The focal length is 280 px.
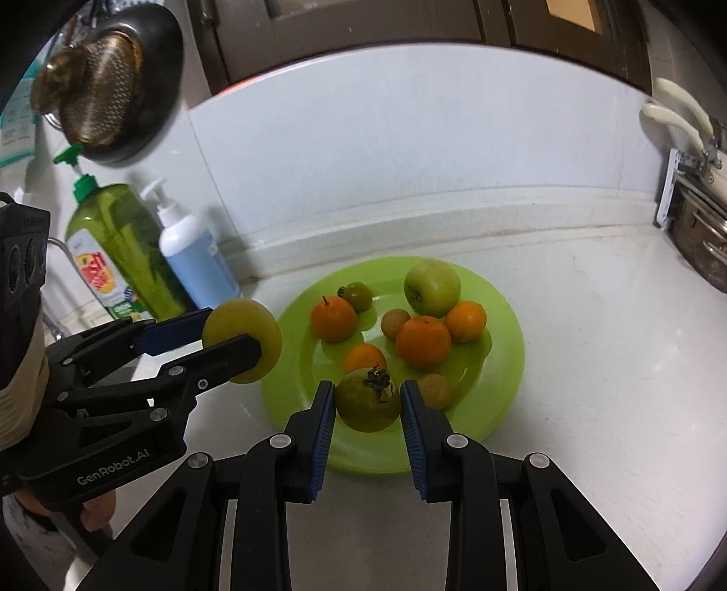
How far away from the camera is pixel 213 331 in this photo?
139 mm

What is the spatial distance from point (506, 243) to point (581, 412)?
23.2cm

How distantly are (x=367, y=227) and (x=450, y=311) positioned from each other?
162mm

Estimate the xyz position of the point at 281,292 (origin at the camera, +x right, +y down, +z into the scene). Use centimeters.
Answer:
(-10.5, -2.5, 33.5)

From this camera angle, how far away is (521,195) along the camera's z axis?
30.5cm

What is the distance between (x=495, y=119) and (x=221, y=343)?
13.54 inches

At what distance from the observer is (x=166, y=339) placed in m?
0.138

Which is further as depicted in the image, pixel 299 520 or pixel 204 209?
pixel 204 209

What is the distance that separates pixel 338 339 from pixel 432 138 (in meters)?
0.240

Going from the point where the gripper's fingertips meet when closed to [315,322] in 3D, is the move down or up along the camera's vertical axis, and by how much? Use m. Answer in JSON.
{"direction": "up", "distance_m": 0.029}

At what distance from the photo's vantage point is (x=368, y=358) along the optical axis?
0.658 feet

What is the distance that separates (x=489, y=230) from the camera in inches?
13.05

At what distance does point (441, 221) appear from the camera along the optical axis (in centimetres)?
32.4

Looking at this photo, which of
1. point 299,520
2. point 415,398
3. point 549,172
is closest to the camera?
point 415,398

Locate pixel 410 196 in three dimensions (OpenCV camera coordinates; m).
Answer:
(0.052, -0.140, 0.315)

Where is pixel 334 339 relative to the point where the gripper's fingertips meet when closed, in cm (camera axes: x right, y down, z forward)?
(-2.9, -1.4, 11.4)

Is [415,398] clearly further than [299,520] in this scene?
No

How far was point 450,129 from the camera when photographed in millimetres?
256

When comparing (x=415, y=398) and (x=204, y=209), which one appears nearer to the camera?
(x=415, y=398)

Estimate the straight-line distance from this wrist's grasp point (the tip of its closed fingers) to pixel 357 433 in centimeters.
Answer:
7.2

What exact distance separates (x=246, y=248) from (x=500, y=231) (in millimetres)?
340

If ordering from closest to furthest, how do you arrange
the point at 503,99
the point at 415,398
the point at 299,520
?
1. the point at 415,398
2. the point at 299,520
3. the point at 503,99

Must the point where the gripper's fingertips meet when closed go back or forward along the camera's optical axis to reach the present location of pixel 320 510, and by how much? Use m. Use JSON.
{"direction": "forward", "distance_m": 0.026}

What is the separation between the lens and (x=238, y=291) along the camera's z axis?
0.317m

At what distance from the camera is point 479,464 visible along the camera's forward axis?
0.065 m

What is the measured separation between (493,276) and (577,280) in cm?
10.6

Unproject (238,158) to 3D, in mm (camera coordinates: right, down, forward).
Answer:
(-149, -178, 263)
